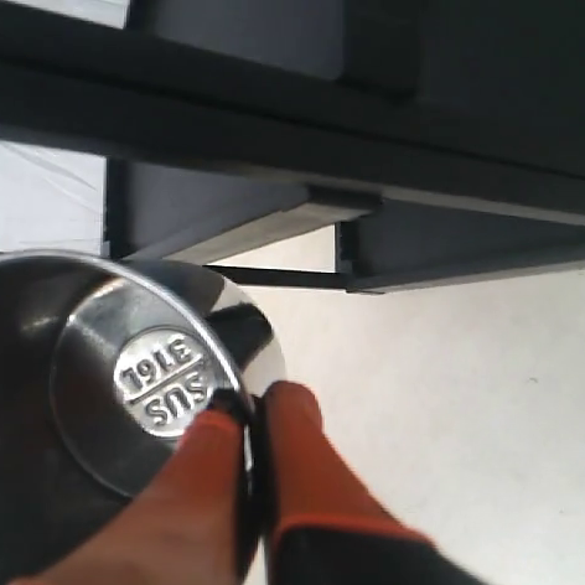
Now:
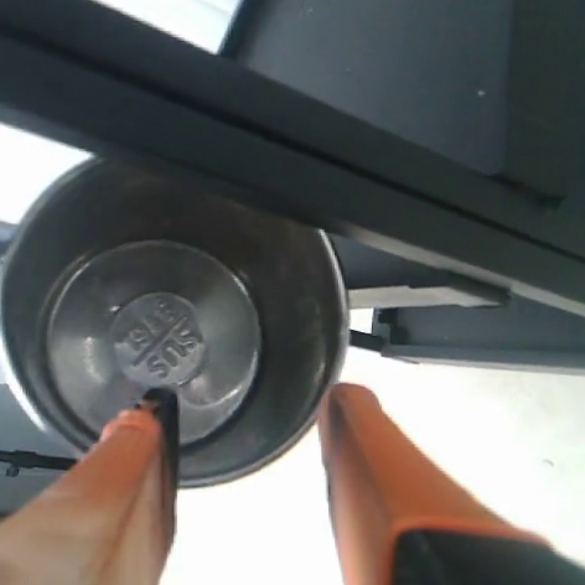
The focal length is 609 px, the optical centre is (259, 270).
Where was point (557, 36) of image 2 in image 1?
out of view
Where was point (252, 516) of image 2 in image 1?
hidden
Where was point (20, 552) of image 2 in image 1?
on the gripper
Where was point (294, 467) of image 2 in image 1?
hidden
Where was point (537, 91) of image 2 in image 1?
out of view
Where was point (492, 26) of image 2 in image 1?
out of view
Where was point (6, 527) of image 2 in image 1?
on the gripper
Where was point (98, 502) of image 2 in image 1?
on the gripper
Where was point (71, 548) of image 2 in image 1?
on the gripper
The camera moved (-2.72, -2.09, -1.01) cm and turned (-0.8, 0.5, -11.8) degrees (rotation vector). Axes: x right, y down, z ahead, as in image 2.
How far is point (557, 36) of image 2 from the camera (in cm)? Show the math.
In image 1: out of view, so can't triangulate
Depth by eye: about 15.0 cm
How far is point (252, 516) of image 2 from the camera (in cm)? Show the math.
In image 1: hidden, so can't triangulate
Depth by eye: about 51.9 cm
